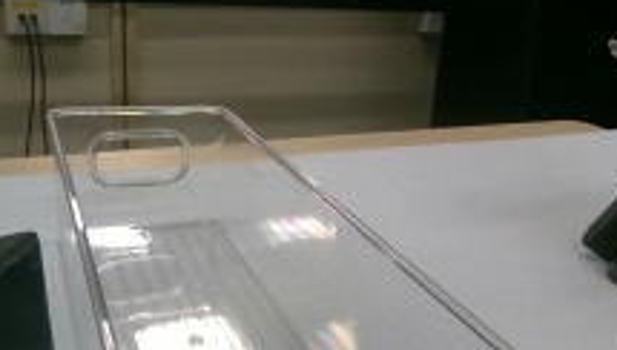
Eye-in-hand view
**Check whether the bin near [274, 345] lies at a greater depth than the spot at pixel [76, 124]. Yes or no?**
No

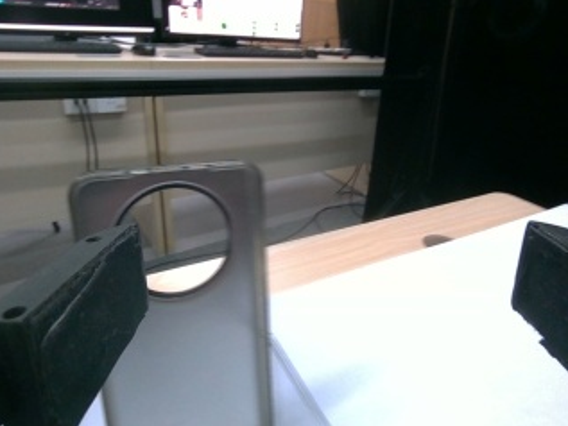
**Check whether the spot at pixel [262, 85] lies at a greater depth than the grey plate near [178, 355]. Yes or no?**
Yes

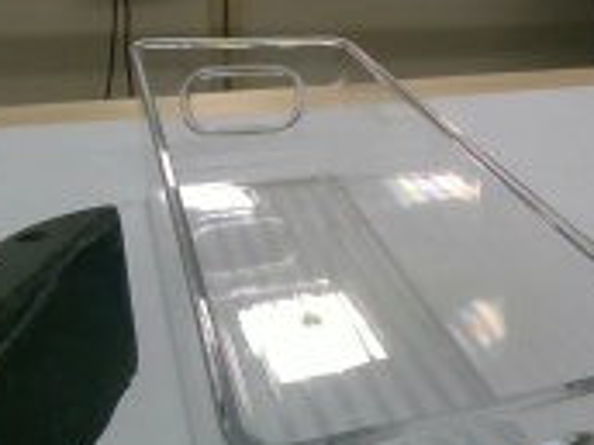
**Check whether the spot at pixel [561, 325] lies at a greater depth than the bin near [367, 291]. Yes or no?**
No

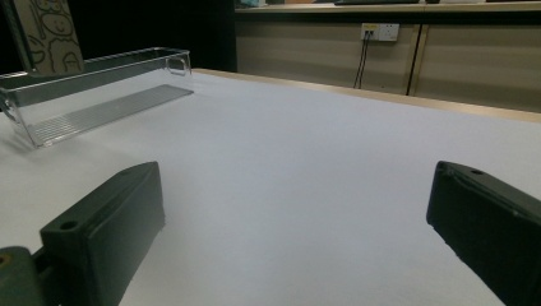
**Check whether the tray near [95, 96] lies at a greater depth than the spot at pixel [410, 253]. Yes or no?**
Yes

